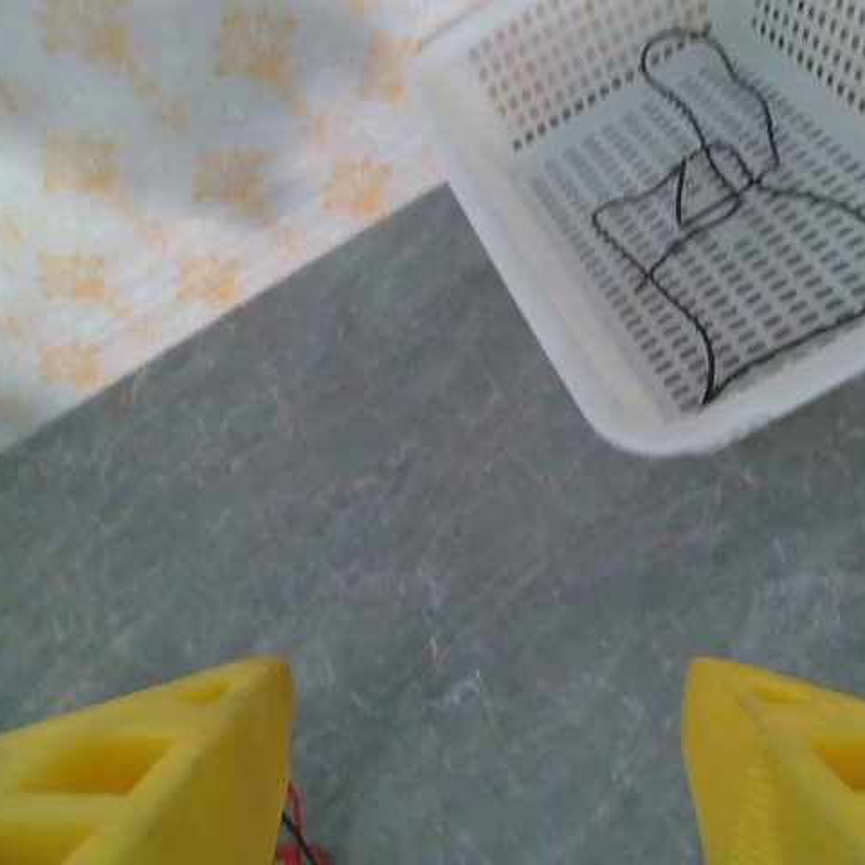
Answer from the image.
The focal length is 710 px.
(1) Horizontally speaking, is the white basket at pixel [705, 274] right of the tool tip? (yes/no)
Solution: Yes
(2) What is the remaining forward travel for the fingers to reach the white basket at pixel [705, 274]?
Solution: Looks like 352 millimeters.
